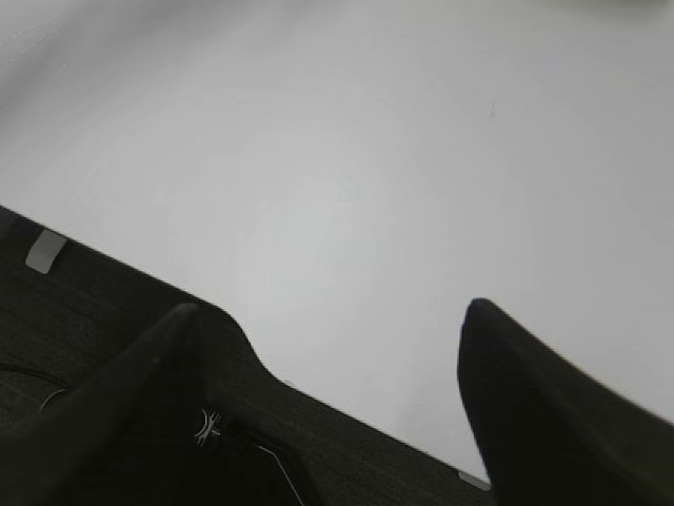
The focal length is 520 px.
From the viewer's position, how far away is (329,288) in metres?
0.329

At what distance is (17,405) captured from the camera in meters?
0.931

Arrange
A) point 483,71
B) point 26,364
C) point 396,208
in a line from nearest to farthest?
point 396,208, point 483,71, point 26,364

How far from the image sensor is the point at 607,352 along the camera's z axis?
30.6cm

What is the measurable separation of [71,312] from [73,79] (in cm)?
73.0

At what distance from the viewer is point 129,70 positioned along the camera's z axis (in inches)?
15.77

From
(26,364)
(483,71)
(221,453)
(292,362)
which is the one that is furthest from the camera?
(26,364)

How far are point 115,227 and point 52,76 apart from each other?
5.70 inches

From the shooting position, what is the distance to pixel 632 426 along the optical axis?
0.234ft

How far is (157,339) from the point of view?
3.88 inches

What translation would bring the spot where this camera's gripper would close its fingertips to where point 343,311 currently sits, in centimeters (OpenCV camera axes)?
(0.4, 2.3, 20.1)

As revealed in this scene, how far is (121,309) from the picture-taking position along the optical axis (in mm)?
1003

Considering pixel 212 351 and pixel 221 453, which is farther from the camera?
pixel 212 351

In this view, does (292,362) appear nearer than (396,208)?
Yes

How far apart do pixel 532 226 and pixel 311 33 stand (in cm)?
22.3

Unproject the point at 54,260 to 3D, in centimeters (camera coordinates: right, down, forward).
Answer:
(-56.7, 5.4, 103.8)

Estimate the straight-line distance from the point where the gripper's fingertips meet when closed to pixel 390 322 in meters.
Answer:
0.203

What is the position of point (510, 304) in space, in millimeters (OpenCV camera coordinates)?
(105, 43, 320)

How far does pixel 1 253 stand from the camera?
41.44 inches

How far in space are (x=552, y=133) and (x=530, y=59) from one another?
0.065 meters

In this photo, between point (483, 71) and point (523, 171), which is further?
point (483, 71)

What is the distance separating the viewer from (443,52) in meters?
0.395

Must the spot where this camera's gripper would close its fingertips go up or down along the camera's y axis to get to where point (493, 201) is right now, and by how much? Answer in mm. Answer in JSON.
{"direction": "up", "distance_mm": 47}

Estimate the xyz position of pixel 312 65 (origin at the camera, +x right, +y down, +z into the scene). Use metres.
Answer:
(-0.020, -0.128, 0.395)

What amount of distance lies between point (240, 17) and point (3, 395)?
87.6 cm

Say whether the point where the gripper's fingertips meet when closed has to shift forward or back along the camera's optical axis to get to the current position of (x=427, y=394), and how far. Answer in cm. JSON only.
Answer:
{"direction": "forward", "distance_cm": 18.1}

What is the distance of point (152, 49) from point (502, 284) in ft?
1.036
